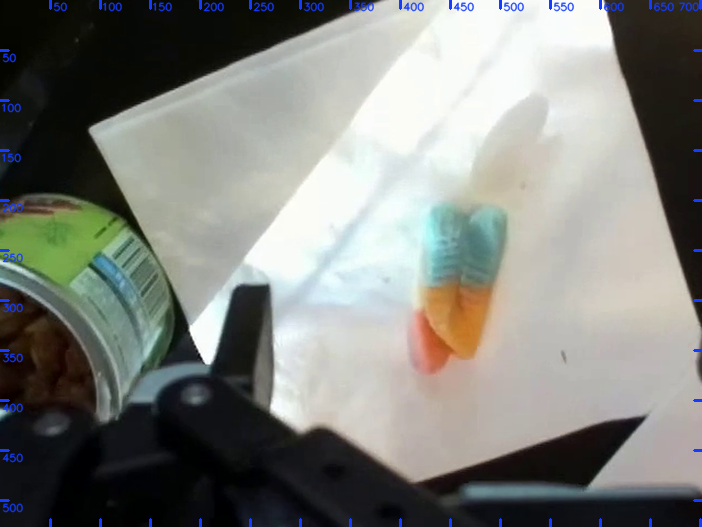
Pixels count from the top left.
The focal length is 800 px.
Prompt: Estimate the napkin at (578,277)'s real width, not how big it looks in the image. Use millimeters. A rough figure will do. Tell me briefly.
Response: Just about 171 mm.

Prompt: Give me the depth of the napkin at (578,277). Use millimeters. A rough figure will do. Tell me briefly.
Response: About 278 mm.

